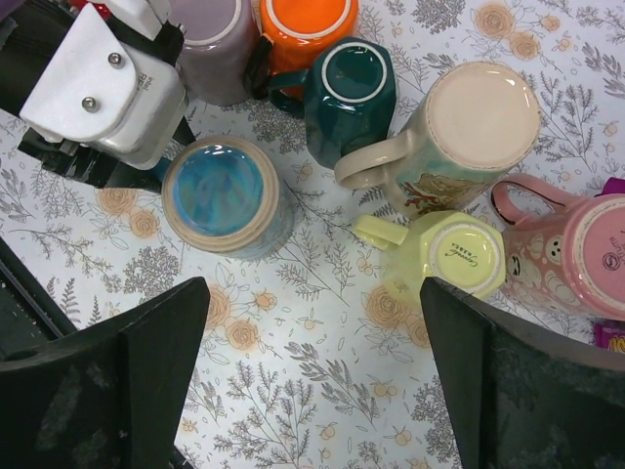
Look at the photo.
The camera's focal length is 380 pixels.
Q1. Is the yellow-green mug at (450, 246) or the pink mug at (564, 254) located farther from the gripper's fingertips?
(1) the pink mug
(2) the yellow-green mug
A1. 1

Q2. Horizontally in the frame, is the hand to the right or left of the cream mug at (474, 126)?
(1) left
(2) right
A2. 1

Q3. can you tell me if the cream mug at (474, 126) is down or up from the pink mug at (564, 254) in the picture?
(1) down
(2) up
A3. 2

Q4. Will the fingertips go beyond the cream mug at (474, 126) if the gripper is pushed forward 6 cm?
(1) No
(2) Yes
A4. 1

